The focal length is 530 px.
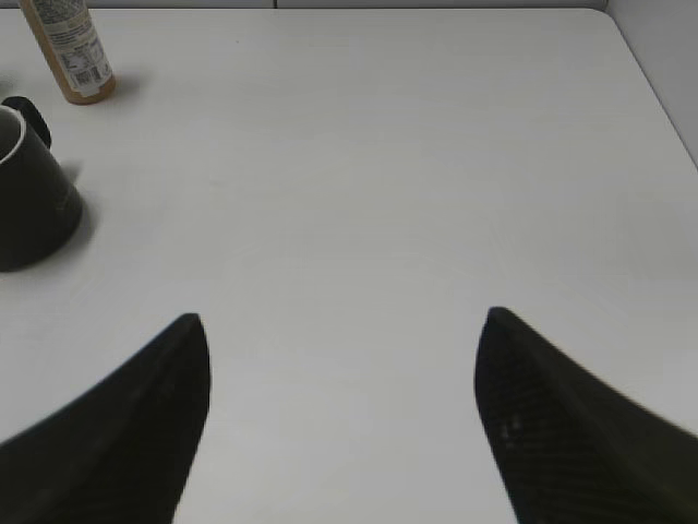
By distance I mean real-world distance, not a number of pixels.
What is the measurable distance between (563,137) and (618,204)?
0.09 metres

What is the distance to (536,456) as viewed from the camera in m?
0.09

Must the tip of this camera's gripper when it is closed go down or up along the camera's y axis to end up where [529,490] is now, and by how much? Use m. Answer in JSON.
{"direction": "down", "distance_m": 0.018}

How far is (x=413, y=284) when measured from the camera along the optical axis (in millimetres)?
385

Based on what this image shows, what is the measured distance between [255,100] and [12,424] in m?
0.33

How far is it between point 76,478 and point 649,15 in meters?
0.62

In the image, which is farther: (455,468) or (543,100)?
(543,100)

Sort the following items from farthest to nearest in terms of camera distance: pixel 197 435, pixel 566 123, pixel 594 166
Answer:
pixel 566 123
pixel 594 166
pixel 197 435

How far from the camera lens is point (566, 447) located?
0.08m

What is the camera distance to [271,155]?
0.47 meters

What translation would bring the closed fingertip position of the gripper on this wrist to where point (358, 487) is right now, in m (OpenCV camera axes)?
(0.005, 0.112, 0.180)

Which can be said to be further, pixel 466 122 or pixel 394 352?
pixel 466 122

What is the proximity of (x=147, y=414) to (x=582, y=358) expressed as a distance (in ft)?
1.05

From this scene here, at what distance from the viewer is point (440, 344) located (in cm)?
35.5

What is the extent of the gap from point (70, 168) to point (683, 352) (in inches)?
19.31

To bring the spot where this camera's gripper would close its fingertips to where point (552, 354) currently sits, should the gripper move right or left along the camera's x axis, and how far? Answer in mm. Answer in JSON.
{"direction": "right", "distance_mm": 38}

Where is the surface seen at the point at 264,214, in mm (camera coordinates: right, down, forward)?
(-70, -22, 429)

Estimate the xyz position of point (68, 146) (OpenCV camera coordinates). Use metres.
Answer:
(-0.254, -0.085, 0.484)

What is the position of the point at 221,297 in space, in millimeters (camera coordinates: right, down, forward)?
(-92, 39, 381)

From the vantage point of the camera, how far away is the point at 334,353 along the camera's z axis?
1.157 feet

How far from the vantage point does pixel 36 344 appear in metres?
0.36

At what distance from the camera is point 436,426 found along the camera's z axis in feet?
1.06

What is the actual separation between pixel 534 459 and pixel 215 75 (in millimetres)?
529

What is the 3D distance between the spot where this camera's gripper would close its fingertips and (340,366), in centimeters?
23.3

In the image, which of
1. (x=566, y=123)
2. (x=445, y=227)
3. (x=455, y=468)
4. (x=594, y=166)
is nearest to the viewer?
(x=455, y=468)

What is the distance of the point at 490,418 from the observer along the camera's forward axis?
113mm

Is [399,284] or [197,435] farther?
[399,284]
